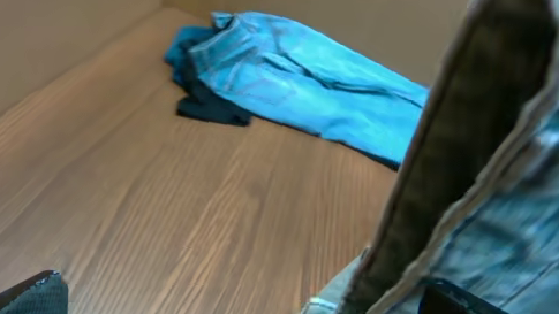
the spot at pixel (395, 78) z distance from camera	95.7 centimeters
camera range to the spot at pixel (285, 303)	49.4 centimeters
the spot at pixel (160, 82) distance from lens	76.1 centimeters
